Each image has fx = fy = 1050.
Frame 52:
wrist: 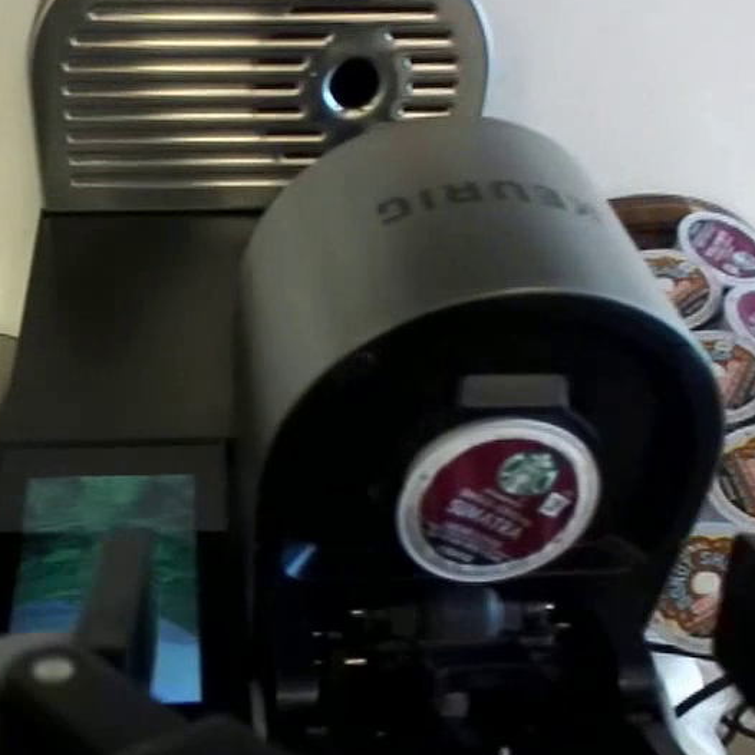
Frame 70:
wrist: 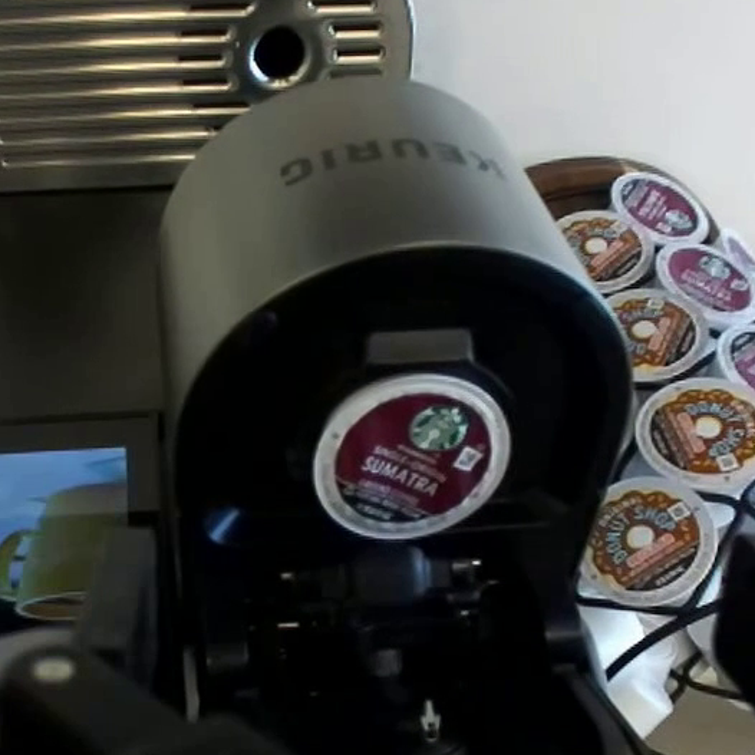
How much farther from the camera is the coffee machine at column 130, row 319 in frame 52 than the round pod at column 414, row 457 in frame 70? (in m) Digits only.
0.162
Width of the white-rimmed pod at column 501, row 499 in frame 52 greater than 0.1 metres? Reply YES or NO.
NO
